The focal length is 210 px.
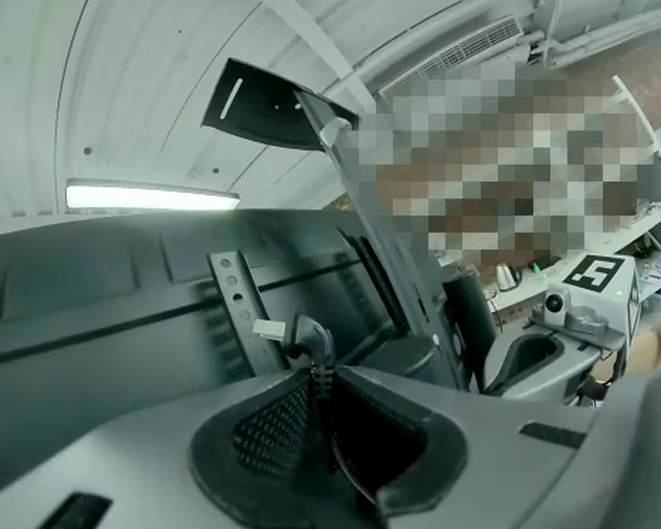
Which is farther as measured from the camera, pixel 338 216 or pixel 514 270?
pixel 514 270

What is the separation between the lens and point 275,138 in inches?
13.03

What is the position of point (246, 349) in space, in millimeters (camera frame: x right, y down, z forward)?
(-63, 64, 148)

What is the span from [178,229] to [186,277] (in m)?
0.065

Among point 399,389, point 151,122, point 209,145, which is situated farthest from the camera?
point 209,145

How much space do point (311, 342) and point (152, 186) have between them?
153.2 centimetres

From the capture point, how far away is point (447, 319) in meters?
0.261

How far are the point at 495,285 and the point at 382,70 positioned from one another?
6.138 feet

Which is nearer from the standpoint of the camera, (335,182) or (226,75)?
(226,75)

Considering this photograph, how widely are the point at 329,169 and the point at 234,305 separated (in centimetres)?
254.6

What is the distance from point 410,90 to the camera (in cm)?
126.4

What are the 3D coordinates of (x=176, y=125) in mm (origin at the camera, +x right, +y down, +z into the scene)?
(-987, -916, 1064)

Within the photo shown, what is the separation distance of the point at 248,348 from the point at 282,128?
33.4 cm

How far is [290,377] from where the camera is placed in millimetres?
86

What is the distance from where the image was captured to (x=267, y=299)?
8.43 inches

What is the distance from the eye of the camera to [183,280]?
0.170m

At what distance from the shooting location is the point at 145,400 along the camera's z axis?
0.337ft

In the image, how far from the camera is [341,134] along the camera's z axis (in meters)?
0.250

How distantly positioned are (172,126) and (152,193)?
466 millimetres

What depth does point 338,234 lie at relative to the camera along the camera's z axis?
372mm

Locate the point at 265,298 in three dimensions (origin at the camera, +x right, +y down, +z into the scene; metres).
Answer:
(-0.066, 0.035, 0.214)

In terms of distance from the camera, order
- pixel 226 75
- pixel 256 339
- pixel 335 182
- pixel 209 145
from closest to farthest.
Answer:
pixel 256 339, pixel 226 75, pixel 209 145, pixel 335 182

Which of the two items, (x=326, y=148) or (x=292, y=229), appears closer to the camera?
(x=326, y=148)
